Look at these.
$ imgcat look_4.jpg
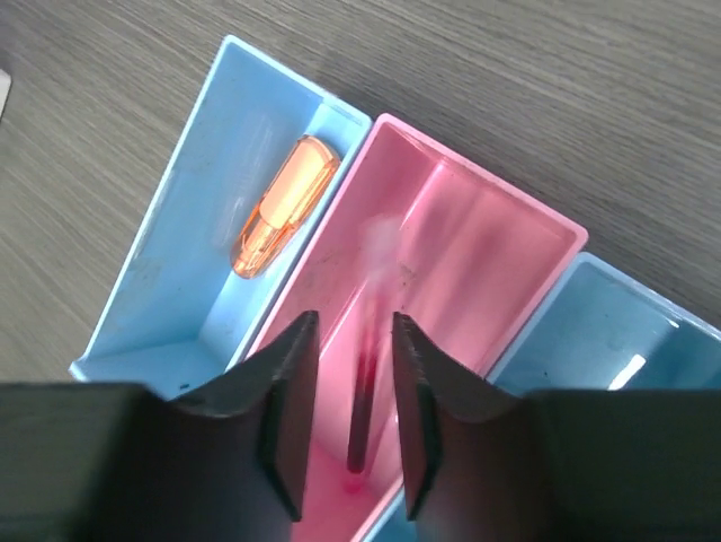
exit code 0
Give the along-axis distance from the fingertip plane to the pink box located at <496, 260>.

4.8 centimetres

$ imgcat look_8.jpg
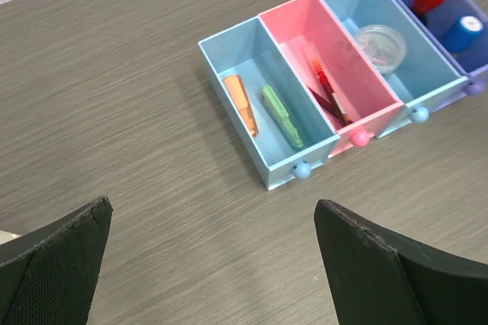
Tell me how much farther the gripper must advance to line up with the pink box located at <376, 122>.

17.0 centimetres

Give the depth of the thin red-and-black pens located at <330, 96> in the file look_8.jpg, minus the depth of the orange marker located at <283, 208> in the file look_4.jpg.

17.9 centimetres

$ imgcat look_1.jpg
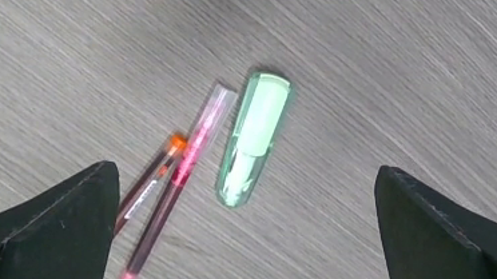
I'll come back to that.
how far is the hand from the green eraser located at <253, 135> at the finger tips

15.8 centimetres

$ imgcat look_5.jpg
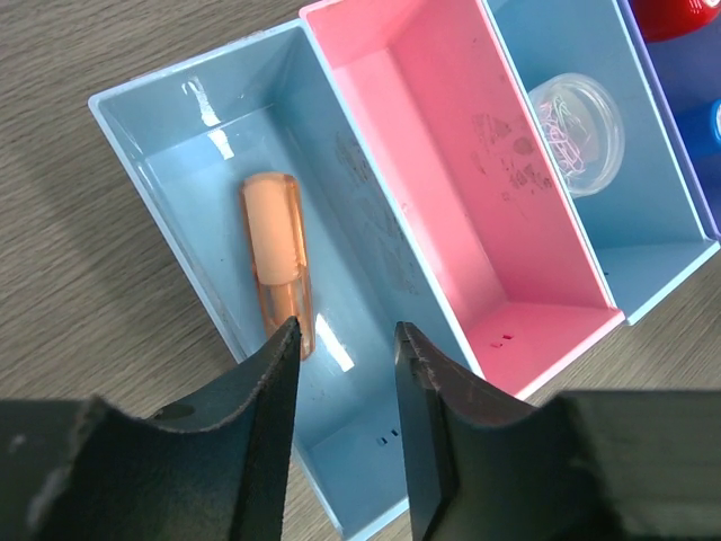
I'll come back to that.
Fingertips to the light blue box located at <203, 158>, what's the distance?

11.3 centimetres

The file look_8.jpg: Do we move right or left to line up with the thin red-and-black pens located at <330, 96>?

right

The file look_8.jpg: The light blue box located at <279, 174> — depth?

33.9 centimetres

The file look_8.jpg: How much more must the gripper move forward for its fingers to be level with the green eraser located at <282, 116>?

20.2 centimetres

